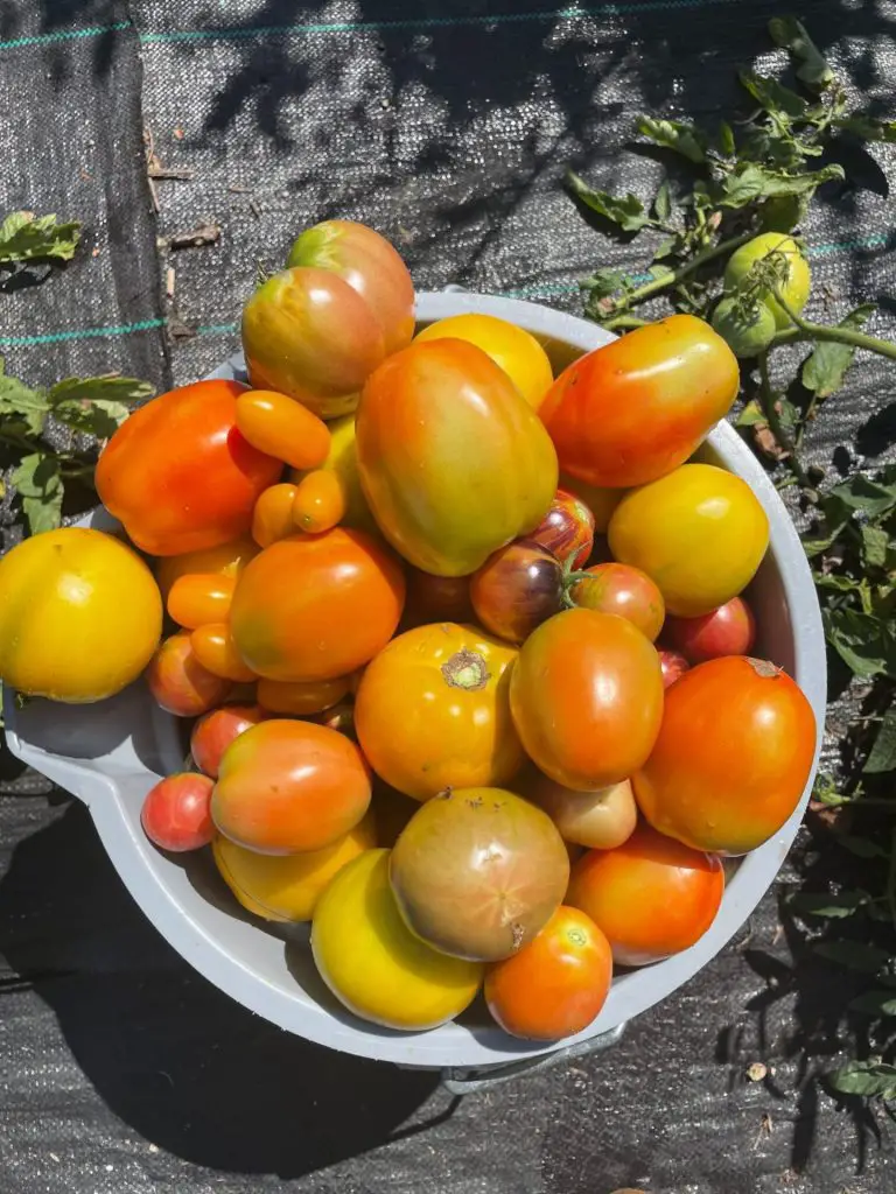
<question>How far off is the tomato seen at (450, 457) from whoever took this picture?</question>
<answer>493 mm.</answer>
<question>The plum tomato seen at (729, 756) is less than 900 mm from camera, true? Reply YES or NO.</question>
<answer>YES.</answer>
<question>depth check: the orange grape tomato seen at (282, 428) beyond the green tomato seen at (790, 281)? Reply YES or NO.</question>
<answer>NO.</answer>
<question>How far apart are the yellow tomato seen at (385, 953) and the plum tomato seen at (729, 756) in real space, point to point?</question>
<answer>150 mm.</answer>
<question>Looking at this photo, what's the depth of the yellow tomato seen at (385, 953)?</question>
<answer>520 mm.</answer>
